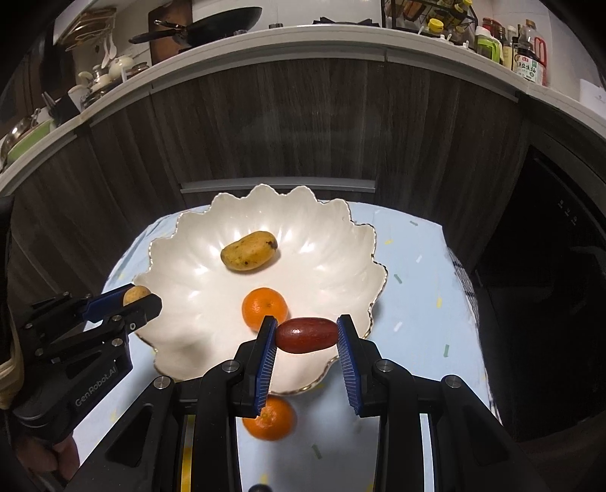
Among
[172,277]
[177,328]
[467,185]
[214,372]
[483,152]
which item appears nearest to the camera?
[214,372]

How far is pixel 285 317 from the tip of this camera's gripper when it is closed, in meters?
0.106

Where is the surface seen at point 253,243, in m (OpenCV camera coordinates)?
(-0.065, -0.022, 0.284)

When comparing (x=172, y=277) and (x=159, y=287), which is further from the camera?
(x=172, y=277)

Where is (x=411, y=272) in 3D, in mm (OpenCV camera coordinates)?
(139, 16, 288)

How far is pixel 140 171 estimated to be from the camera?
0.585m

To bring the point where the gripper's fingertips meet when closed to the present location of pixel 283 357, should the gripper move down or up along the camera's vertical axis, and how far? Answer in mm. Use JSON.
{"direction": "down", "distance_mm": 61}

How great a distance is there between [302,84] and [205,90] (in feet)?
0.765

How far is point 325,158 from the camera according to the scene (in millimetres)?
527

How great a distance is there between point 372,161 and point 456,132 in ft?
0.758

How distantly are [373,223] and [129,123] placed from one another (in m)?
0.732

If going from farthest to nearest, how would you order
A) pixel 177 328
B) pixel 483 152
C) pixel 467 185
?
pixel 467 185, pixel 483 152, pixel 177 328

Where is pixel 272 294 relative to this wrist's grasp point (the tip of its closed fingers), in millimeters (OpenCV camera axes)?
(-35, -3, 102)

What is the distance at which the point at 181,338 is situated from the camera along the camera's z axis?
22.3cm

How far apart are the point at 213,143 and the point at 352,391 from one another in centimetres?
62.3

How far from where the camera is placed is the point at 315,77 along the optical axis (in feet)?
1.239

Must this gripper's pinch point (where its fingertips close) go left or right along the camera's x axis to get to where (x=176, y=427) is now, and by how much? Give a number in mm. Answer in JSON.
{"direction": "left", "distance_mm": 40}

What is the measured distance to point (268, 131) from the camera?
48.8 cm

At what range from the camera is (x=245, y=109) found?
44.7cm

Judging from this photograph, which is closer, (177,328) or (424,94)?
(177,328)

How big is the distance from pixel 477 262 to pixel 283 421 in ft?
2.507

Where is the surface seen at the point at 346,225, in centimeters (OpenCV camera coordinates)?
(4.9, -4.3, 28.1)

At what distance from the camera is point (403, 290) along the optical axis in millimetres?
272

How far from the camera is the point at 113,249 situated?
2.346 ft

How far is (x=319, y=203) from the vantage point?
1.009 feet

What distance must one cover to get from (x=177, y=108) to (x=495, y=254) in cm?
98.0

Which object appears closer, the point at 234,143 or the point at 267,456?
the point at 267,456
